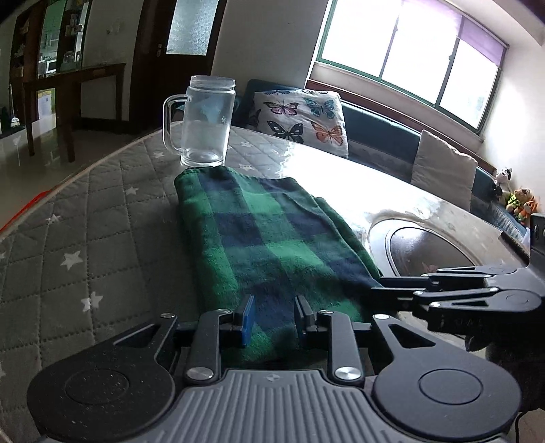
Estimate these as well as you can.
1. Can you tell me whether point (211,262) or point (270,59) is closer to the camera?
point (211,262)
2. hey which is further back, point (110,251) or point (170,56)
point (170,56)
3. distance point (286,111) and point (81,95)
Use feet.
8.1
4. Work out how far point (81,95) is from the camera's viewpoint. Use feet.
6.2
